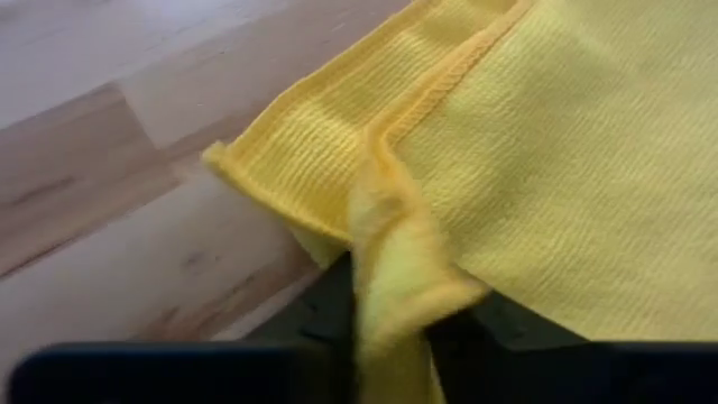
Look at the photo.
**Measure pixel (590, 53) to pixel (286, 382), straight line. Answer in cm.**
16.7

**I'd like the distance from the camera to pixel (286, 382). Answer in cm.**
3.5

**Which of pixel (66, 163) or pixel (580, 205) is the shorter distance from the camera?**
pixel (66, 163)

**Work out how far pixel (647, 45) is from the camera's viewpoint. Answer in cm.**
15.1

